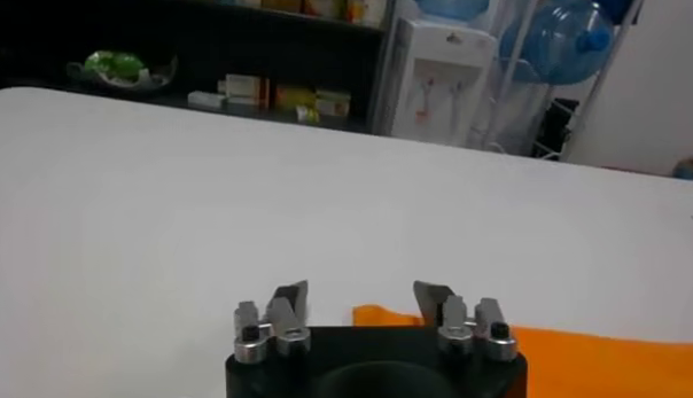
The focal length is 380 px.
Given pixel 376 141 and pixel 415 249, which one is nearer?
pixel 415 249

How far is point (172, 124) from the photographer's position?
0.456 metres

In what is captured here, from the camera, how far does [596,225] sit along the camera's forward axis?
389 mm

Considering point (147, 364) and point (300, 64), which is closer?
point (147, 364)

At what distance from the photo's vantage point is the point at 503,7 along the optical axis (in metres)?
1.543

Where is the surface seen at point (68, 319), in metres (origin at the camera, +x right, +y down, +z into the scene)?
(-0.153, 0.066, 0.204)

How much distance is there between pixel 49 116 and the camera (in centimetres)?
42.5

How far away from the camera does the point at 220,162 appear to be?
0.390 m

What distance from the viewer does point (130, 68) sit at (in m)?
1.363

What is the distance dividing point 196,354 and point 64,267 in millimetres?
114

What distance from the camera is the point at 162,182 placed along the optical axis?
340mm

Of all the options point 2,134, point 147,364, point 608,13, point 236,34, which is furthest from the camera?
point 236,34

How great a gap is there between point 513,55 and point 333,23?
657 millimetres

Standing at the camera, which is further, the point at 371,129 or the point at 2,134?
the point at 371,129

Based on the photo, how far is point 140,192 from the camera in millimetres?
322

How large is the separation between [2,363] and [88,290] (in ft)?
0.168

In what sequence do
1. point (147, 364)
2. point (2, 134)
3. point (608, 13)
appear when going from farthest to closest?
point (608, 13), point (2, 134), point (147, 364)

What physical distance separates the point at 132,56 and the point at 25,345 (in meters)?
1.505

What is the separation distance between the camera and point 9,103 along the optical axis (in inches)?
17.28

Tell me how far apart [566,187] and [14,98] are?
683 millimetres

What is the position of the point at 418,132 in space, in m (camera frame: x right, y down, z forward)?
(0.271, -0.252, 1.433)

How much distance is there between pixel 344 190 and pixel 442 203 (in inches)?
3.91

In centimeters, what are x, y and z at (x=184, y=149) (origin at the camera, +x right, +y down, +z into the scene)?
(-17.5, -5.3, 40.3)
